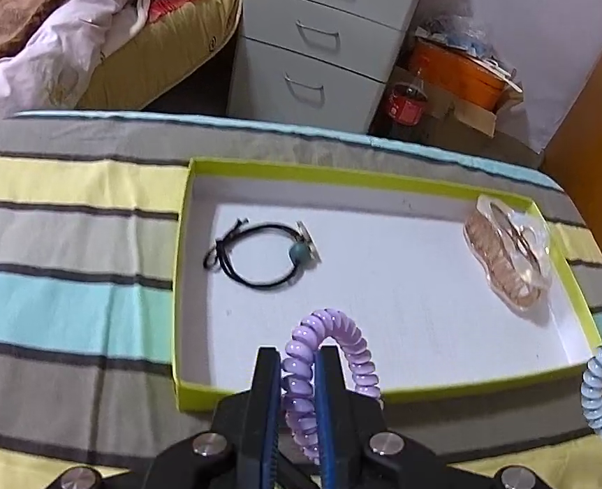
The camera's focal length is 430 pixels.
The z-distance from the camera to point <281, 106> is 109.6 centimeters.
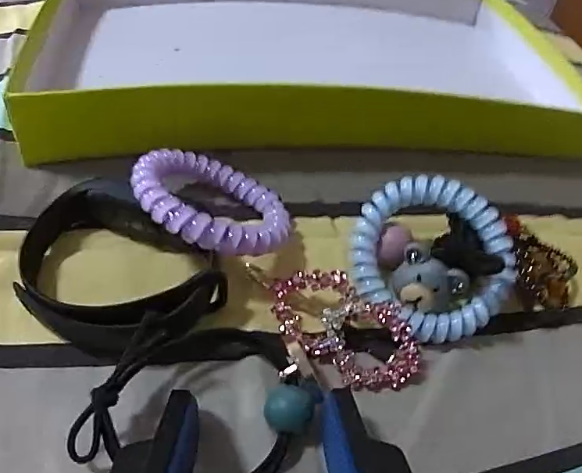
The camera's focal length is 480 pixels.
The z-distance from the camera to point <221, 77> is 21.8 centimeters.
